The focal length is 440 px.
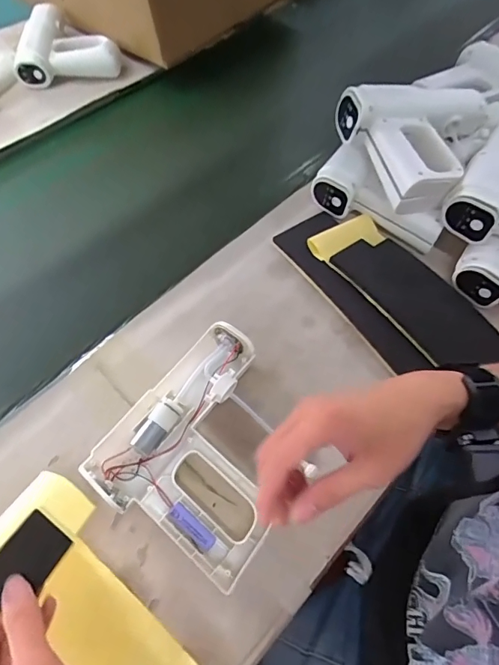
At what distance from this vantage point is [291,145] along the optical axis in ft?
3.70

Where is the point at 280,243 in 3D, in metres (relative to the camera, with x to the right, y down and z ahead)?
(0.042, -0.120, 0.594)

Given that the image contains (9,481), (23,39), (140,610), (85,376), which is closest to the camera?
(140,610)

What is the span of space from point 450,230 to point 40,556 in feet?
1.78

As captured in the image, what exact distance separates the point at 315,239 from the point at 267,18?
0.61 meters

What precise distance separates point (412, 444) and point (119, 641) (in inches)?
11.74

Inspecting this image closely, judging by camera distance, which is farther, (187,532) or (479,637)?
(187,532)

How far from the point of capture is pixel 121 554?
1.382ft

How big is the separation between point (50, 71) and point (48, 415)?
25.10 inches

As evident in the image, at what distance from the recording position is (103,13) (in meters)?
0.79

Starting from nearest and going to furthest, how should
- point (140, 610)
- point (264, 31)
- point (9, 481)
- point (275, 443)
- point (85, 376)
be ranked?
point (275, 443)
point (140, 610)
point (9, 481)
point (85, 376)
point (264, 31)

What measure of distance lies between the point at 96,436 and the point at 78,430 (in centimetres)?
2.2

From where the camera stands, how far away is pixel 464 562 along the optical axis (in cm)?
39.1

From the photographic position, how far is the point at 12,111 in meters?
0.75

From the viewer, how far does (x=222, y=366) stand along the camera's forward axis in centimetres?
49.7

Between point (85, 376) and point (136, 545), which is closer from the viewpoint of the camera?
point (136, 545)

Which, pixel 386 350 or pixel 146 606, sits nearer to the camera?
pixel 146 606

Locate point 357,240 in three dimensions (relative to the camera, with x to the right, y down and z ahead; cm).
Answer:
(14.3, -12.3, 58.7)

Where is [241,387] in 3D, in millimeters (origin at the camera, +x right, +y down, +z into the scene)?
(-9, 62, 496)

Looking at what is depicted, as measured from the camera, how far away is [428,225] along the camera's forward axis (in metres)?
0.56

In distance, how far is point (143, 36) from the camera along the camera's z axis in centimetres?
76.0

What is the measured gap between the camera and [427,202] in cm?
55.5

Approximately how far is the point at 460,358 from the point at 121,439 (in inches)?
15.08
